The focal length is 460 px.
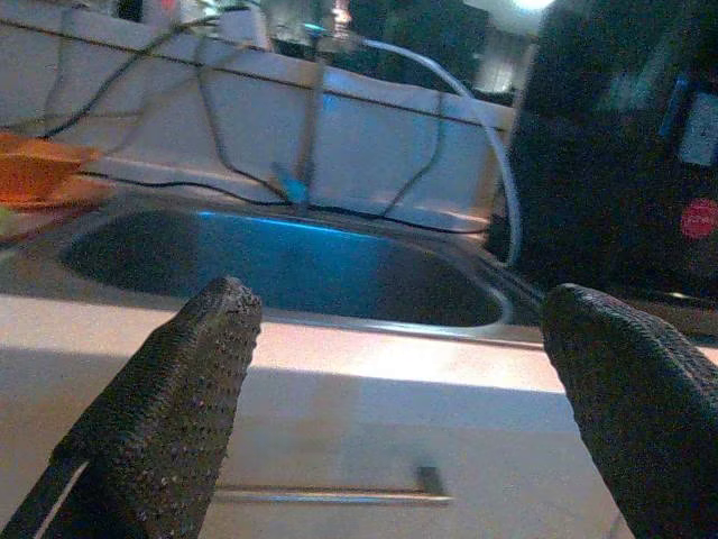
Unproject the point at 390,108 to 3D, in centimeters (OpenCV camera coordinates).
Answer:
(4.3, -25.5, 72.8)

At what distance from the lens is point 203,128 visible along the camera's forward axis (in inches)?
27.19

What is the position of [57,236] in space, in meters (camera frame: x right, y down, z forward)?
(-0.287, -0.030, 0.423)

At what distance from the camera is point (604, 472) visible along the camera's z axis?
0.077 metres

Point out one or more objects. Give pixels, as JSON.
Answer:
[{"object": "hose", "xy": [497, 149]}]

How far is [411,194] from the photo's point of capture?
789 millimetres

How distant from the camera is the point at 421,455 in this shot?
1.073ft

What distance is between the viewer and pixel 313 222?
69.7 cm

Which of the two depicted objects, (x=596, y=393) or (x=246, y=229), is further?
(x=246, y=229)

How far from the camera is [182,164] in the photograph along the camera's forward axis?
2.317 ft

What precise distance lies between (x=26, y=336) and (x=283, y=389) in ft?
0.489

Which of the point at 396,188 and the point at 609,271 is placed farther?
the point at 396,188

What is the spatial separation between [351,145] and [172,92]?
0.912ft

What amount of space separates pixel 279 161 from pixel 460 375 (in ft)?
1.699

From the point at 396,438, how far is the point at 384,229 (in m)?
0.461

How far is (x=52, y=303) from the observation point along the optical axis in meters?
0.298

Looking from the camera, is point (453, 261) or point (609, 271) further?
point (453, 261)

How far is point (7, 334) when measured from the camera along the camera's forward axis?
256 millimetres
